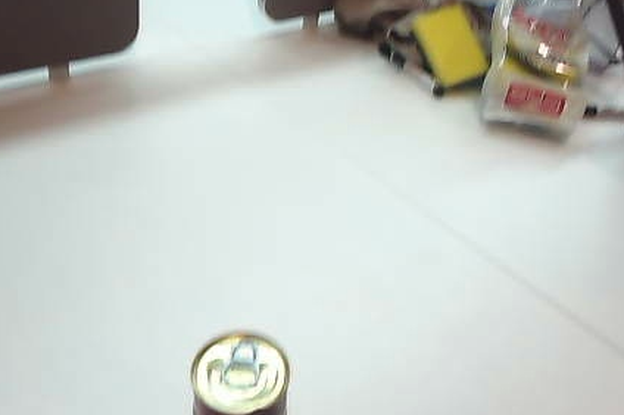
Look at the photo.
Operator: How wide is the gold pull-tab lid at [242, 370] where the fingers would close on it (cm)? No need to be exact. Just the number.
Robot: 5
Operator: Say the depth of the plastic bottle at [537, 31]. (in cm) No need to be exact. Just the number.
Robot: 86
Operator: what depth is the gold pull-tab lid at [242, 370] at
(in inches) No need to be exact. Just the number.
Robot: 14
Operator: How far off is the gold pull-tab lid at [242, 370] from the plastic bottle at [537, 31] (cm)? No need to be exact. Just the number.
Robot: 67
